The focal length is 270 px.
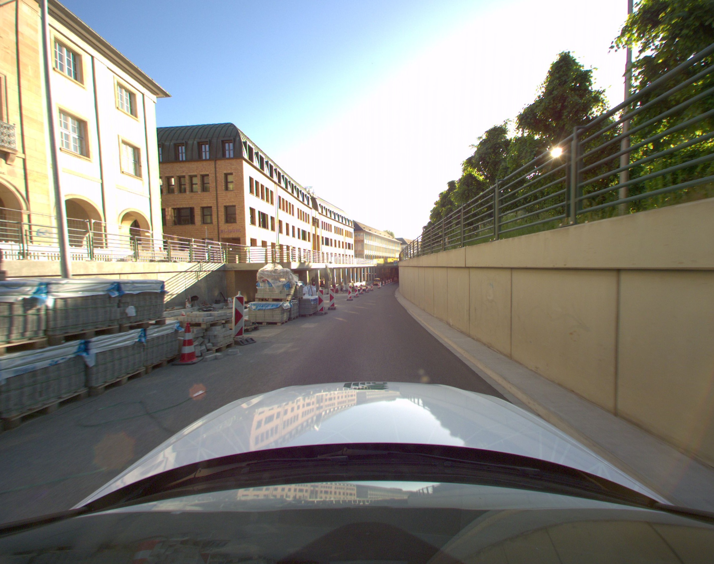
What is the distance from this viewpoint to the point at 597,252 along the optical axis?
2.79 metres

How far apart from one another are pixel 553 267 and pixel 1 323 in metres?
6.44

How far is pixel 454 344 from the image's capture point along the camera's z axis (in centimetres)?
616

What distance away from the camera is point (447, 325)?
338 inches

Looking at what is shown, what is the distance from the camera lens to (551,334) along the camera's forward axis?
3687 mm

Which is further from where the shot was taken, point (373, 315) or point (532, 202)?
point (373, 315)

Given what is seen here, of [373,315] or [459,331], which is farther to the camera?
[373,315]

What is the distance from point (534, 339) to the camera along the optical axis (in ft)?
13.3

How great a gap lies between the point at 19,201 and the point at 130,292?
14983 millimetres

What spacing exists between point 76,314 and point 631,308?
643 cm

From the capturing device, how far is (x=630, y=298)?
2552 mm

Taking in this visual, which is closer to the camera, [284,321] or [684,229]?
[684,229]

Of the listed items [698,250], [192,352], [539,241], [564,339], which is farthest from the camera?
[192,352]

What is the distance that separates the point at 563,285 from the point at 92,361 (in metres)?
6.36

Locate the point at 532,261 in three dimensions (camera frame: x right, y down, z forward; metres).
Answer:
(2.49, -0.28, 3.90)

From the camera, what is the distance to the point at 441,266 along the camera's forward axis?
900 cm

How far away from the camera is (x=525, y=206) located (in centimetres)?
432

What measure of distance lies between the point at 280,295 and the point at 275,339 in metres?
3.28

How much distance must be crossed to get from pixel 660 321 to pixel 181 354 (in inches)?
264

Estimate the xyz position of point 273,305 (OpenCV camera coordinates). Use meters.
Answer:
(-3.17, 0.88, 9.55)

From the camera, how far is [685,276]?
211 cm

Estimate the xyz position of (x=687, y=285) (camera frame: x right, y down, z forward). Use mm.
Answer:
(2550, 43, 2091)

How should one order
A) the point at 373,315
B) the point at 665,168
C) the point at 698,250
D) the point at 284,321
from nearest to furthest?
the point at 698,250
the point at 665,168
the point at 284,321
the point at 373,315
